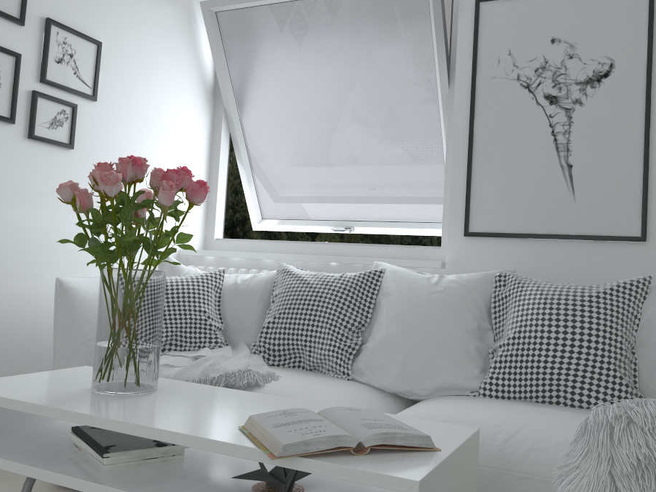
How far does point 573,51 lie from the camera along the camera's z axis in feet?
8.75

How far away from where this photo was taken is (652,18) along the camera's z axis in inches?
100.0

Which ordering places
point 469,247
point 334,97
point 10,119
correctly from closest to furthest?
point 10,119
point 469,247
point 334,97

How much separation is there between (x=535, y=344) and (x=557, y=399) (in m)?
0.19

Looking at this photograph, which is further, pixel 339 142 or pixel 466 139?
pixel 339 142

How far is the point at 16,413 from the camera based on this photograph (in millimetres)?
1736

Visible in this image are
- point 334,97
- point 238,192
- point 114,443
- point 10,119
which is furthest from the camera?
point 238,192

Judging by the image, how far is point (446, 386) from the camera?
7.23ft

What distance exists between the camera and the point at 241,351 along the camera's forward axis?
2602 mm

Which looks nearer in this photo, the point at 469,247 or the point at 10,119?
the point at 10,119

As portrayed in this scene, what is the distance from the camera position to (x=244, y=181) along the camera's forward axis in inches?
149

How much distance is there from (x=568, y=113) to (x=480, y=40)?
52 cm

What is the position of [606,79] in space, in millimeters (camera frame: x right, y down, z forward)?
(1137, -681, 2604)

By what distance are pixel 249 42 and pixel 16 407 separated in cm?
244

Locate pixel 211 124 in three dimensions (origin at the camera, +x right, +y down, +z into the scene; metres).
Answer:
(-0.66, -0.68, 3.62)

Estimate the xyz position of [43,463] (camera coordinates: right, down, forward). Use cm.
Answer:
(-64, 49, 145)

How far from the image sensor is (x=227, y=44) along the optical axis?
11.3ft

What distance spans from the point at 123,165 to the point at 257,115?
212 cm

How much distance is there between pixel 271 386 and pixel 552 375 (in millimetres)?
912

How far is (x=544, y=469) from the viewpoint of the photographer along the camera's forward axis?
1.63 metres

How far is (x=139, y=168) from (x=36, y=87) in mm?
1299

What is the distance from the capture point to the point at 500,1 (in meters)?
2.81

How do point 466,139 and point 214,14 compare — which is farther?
point 214,14
